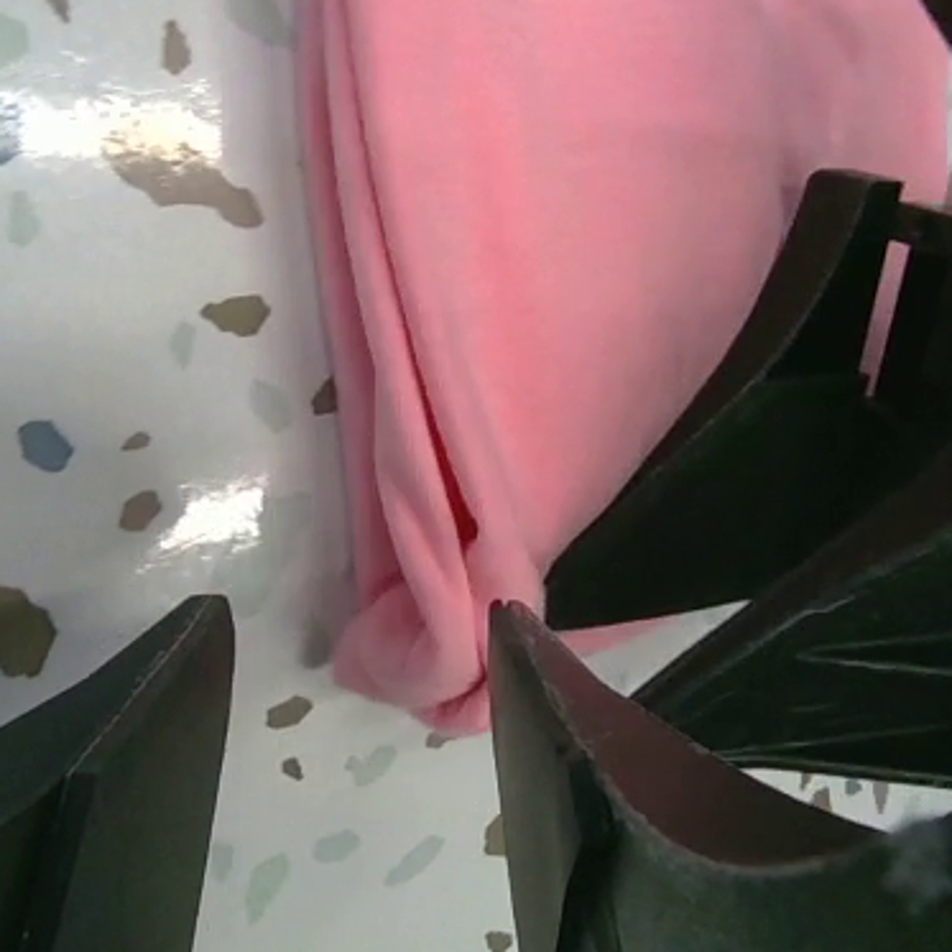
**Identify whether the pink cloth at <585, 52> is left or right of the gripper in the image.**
right

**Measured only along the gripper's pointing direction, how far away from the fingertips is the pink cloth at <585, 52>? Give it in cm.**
12.7

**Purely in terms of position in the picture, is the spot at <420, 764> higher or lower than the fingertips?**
lower

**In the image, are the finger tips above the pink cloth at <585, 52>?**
no

